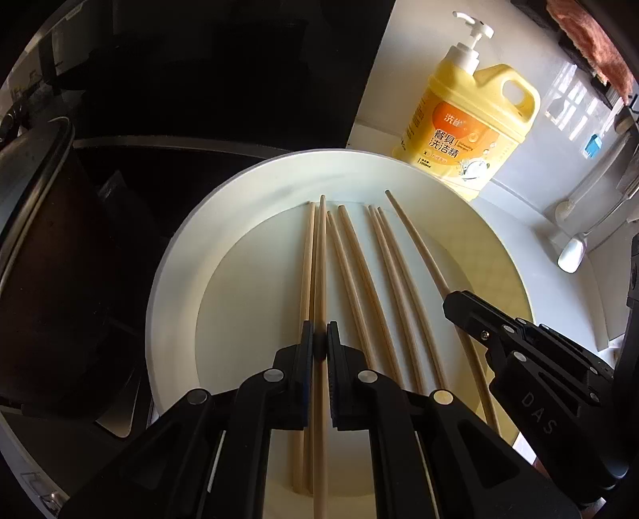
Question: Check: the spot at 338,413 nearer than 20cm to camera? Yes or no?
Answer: Yes

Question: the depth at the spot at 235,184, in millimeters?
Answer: Looks like 154mm.

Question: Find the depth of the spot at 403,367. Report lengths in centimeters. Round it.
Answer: That's 17cm.

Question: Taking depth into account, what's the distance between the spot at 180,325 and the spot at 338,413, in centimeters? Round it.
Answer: Approximately 12cm.

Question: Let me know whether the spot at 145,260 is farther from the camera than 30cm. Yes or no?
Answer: No

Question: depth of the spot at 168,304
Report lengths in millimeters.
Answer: Estimated at 118mm.

